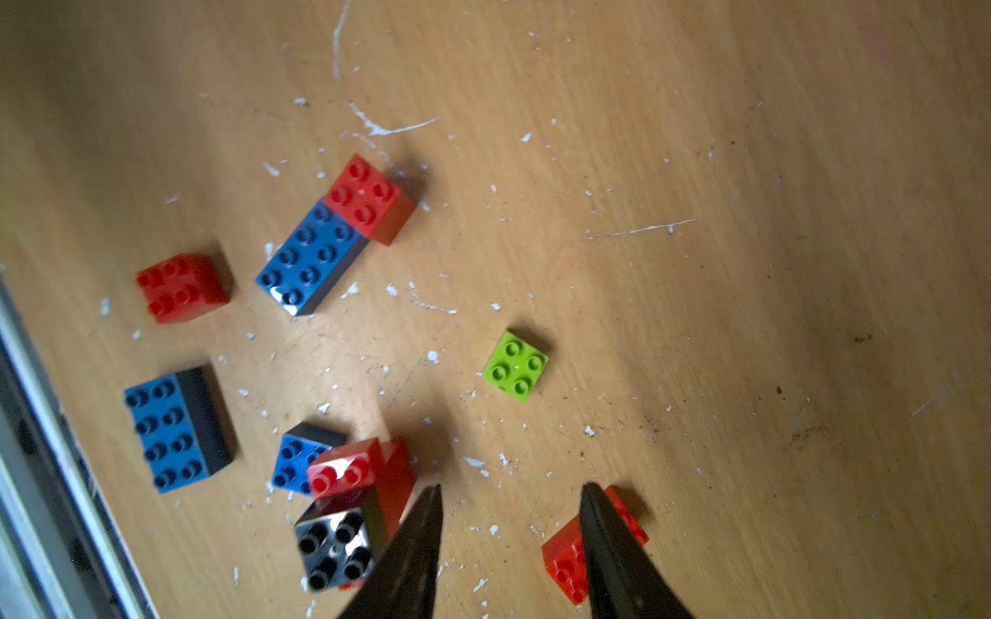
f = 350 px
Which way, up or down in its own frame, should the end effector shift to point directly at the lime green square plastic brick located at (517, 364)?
Down.

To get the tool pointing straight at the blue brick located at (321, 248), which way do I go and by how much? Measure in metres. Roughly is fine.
Left by 0.11 m; up by 0.03 m.

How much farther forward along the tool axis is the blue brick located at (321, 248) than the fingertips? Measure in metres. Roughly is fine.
0.13 m.

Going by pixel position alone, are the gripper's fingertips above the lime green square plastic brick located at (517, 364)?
No.

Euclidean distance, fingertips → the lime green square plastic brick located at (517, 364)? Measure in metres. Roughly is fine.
0.12 m.

